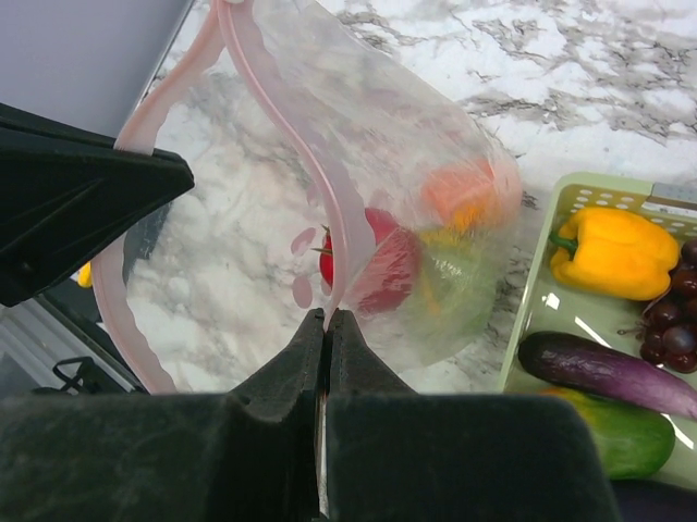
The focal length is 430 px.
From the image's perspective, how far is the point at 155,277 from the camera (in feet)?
1.837

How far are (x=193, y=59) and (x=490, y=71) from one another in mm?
381

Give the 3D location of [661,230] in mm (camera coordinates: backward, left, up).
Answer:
(-326, -240, 26)

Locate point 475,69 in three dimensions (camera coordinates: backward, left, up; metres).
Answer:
(-0.454, -0.132, 0.209)

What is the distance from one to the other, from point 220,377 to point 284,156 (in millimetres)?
277

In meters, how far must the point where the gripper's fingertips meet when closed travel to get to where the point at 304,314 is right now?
0.336

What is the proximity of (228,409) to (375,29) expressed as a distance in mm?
549

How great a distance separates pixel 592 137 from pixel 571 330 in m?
0.185

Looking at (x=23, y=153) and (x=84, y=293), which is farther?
(x=84, y=293)

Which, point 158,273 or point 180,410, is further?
point 158,273

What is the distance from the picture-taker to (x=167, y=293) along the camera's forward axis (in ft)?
1.802

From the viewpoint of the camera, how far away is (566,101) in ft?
1.369

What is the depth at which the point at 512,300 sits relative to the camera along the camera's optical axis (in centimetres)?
40.8

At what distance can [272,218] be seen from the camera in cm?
51.2

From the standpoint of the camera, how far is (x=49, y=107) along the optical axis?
1.866 ft

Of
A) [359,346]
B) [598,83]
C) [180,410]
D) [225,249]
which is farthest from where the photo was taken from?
[225,249]

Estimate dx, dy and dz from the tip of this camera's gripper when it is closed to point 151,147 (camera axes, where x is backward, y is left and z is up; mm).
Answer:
(-28, 78, 68)

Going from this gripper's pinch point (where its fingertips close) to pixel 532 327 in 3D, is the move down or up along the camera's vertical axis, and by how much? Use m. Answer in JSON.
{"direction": "down", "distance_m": 0.040}

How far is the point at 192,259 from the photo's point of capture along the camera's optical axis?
0.543m

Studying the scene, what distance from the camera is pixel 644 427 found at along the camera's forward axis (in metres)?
0.319

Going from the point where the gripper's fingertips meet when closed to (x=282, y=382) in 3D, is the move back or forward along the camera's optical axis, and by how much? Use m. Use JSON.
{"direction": "back", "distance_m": 0.065}

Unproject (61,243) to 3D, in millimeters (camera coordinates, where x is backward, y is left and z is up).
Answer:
(-170, 117, 8)

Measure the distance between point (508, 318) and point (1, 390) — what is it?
28.37 inches

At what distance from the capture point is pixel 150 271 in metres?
0.564

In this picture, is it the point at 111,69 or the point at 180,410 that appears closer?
the point at 180,410

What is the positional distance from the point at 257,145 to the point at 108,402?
1.757 ft

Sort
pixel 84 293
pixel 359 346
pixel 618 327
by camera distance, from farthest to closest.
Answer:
pixel 84 293
pixel 618 327
pixel 359 346
